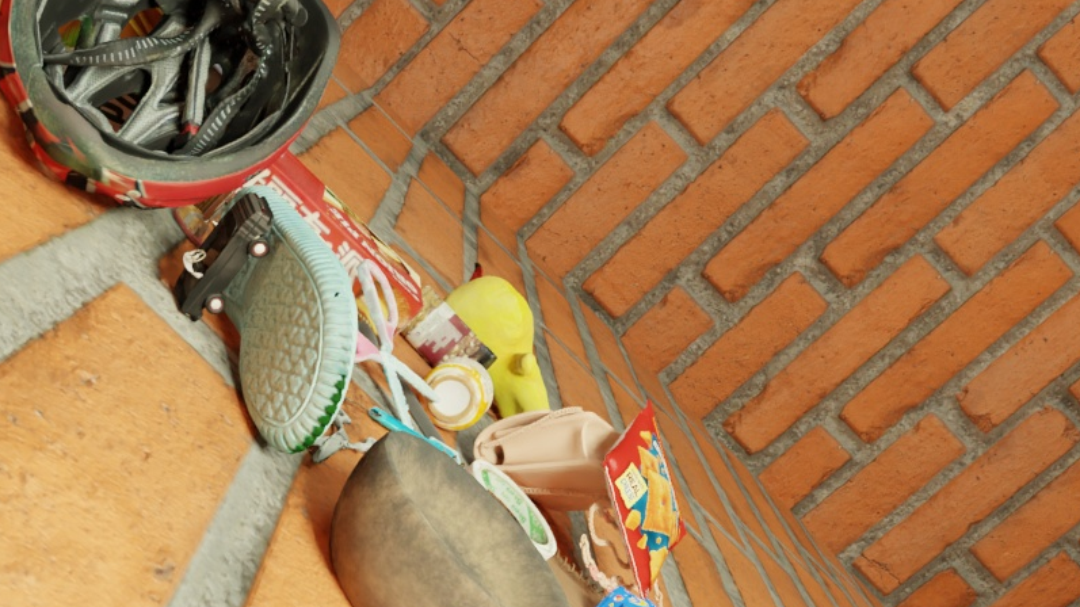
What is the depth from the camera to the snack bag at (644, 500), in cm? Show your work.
Edge pixels: (648, 403), (649, 596)
Physical size across the line of sight ≈ 16.4 cm
Size in the image = sqrt((649 - 648)^2 + (596 - 403)^2) = 193 px
Focal length ≈ 1240 px
Distance from the camera = focal length * physical size / size in the image = 1240 * 16.4 / 193 = 105.4 cm
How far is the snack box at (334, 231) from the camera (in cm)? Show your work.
Edge pixels: (273, 160), (413, 317)
Physical size across the line of sight ≈ 20.3 cm
Size in the image = sqrt((413 - 273)^2 + (317 - 160)^2) = 210 px
Distance from the camera = focal length * physical size / size in the image = 1240 * 20.3 / 210 = 119.9 cm
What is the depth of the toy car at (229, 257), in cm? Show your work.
Edge pixels: (268, 202), (179, 310)
Physical size across the line of sight ≈ 9.4 cm
Size in the image = sqrt((268 - 179)^2 + (310 - 202)^2) = 140 px
Distance from the camera = focal length * physical size / size in the image = 1240 * 9.4 / 140 = 83.3 cm
